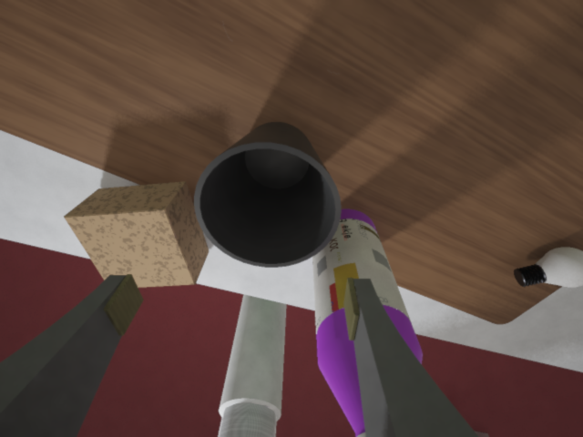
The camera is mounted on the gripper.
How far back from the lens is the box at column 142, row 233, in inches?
About 8.1 inches from the camera.

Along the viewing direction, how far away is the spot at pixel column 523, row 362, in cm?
Close to 178.7 centimetres.

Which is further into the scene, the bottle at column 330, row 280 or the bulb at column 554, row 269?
The bulb, it's more distant.

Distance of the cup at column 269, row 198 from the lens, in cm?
21.6 centimetres.

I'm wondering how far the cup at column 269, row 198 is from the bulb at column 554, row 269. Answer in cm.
About 24.5 centimetres, straight-line.

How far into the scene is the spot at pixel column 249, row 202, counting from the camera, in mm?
Close to 203 millimetres.

